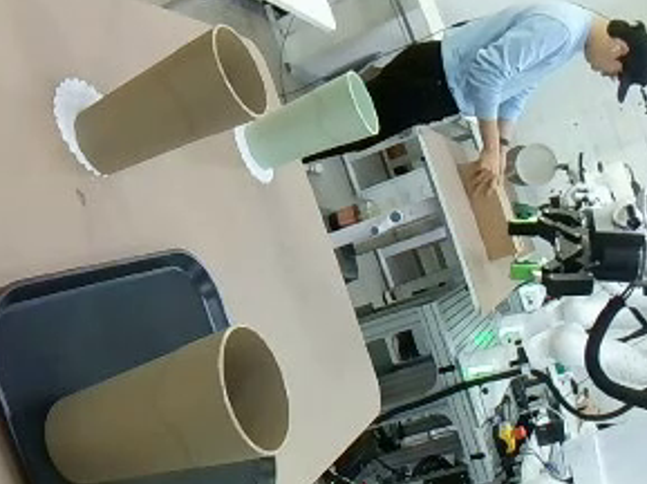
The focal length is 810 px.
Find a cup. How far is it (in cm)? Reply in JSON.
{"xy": [198, 406], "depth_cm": 48.9}
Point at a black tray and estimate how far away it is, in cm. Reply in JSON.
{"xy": [68, 328], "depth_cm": 61.2}
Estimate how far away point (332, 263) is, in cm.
118.0
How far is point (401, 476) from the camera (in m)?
2.879
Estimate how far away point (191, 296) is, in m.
0.789
